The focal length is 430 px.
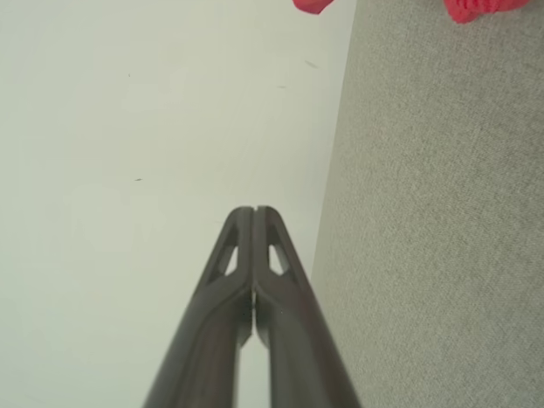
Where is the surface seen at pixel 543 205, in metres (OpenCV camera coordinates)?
(0.097, 0.001, 0.153)

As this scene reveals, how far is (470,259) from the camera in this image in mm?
197

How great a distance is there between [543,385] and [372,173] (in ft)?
0.569

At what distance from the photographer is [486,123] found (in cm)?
18.1

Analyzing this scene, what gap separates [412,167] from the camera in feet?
0.815

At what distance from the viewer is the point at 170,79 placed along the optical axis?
1.704 feet

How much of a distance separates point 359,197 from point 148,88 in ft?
1.056

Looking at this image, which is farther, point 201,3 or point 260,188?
point 260,188

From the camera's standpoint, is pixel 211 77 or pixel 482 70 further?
pixel 211 77

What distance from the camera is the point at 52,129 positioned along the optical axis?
0.533 metres

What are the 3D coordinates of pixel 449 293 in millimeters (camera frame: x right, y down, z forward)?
(87, 44, 214)

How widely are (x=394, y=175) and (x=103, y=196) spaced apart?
0.446m

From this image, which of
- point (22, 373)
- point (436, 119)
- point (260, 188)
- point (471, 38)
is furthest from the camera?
point (22, 373)

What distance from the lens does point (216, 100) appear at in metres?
0.542

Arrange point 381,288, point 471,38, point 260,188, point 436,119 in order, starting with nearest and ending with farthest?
1. point 471,38
2. point 436,119
3. point 381,288
4. point 260,188

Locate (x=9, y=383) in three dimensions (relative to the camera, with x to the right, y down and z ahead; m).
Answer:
(-0.463, 0.316, 0.761)

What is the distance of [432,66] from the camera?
0.725 feet

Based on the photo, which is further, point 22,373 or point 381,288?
point 22,373

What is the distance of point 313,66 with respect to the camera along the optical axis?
1.752 ft

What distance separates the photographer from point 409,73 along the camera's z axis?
0.253 metres

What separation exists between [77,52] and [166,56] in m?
0.103

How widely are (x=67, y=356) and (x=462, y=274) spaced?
2.403ft

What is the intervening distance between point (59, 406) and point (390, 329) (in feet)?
2.510
